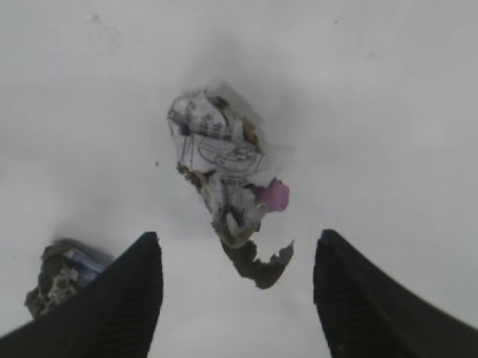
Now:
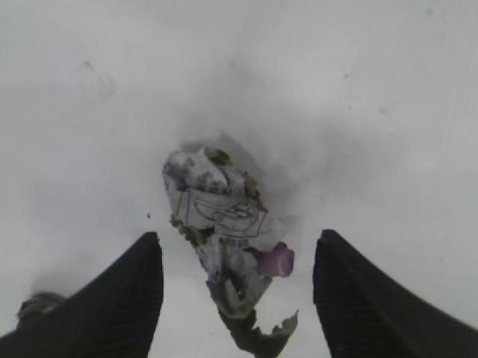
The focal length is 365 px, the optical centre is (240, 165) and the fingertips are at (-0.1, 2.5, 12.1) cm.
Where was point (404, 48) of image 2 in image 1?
out of view
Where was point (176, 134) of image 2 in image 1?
[179, 82]
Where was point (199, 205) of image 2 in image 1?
[202, 150]
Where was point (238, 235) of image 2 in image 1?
[238, 175]
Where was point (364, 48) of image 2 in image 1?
out of view
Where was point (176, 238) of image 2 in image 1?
[182, 183]
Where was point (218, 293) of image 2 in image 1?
[221, 227]
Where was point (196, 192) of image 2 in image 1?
[198, 137]
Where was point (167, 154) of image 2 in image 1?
[171, 100]
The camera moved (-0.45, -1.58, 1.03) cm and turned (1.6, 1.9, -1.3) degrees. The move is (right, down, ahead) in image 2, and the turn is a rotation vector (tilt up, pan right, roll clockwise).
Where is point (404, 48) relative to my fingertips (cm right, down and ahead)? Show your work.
In image 1: out of view, so can't triangulate
Depth ≈ 11.4 cm
Right of the camera = (x - centre x) × depth / focal length = (404 - 240) × 11.4 / 365 = 5.1 cm
Down from the camera = (y - centre y) × depth / focal length = (48 - 165) × 11.4 / 365 = -3.7 cm
From the fingertips = (right, down, depth) - fingertips = (5.1, -3.7, 11.4) - (-0.1, 2.5, 12.1) = (5.2, -6.2, -0.7) cm
Would the fingertips close on that exact spot? no
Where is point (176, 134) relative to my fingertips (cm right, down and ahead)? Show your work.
In image 1: (179, 82)
Lens distortion: small
Without the rotation = (179, 82) rotated by (-1.6, -1.9, 1.3) degrees = (169, 91)
Parallax in y = 91 - 134 = -43 px
Pixels from centre = 91 - 165 = -74 px
Depth = (focal length × move down - pixels from centre × move ahead) / parallax = (365 × (-1.58) - (-74) × 1.03) / (-43) = (-576.7 - (-76.22)) / (-43) = -500.48 / (-43) = 11.6 cm
Right of the camera = (x - centre x) × depth / focal length = (176 - 240) × 11.6 / 365 = -2.0 cm
Down from the camera = (y - centre y) × depth / focal length = (134 - 165) × 11.6 / 365 = -1.0 cm
From the fingertips = (right, down, depth) - fingertips = (-2.0, -1.0, 11.6) - (-0.1, 2.5, 12.1) = (-1.9, -3.5, -0.5) cm
Would the fingertips close on that exact spot? no
